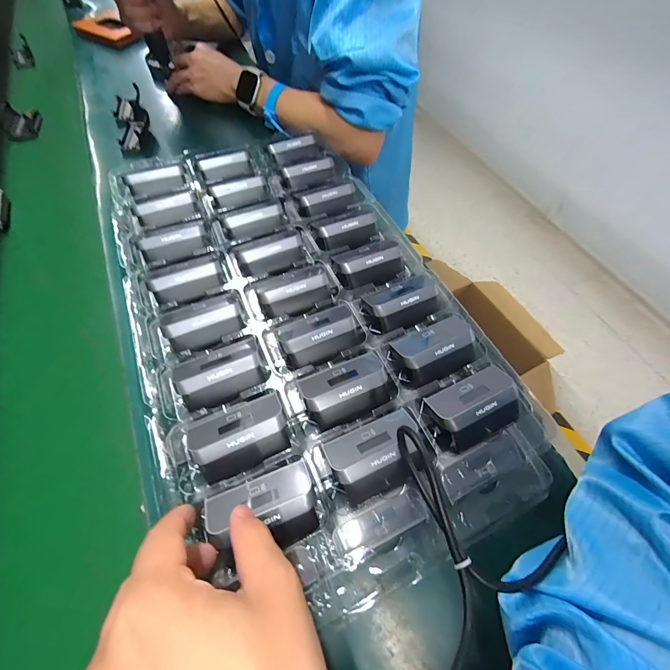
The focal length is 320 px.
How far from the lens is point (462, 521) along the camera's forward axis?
24.5 centimetres

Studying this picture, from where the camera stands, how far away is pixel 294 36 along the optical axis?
1.607ft

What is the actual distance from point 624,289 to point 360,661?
153.3 cm

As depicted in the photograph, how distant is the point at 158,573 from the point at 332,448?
132 mm

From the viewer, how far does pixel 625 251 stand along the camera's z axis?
1166mm

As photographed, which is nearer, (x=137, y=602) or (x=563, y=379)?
(x=137, y=602)

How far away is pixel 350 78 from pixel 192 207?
0.266 metres

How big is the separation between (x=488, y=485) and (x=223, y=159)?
0.474m

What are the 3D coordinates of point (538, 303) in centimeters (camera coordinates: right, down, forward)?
(80.3, -12.2, 124.6)

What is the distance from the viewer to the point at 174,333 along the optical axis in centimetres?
28.5

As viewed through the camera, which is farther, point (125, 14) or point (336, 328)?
point (125, 14)

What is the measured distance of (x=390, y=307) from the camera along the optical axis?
306 millimetres

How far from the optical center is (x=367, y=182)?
2.141 ft

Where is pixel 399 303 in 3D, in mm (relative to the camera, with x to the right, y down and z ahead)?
(63, -31, 308)

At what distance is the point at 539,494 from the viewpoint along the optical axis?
27.2cm

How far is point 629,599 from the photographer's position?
0.180 metres

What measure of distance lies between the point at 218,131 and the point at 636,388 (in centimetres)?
144.2

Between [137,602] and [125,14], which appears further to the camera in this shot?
[125,14]

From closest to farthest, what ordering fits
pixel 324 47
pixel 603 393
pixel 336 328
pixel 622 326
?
pixel 336 328 < pixel 324 47 < pixel 603 393 < pixel 622 326

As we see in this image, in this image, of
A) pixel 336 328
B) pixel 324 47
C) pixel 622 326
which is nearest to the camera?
pixel 336 328

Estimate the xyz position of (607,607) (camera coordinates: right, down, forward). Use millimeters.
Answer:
(155, 155, 180)

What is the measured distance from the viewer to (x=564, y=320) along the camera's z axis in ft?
3.958

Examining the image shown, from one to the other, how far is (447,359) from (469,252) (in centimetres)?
125.1
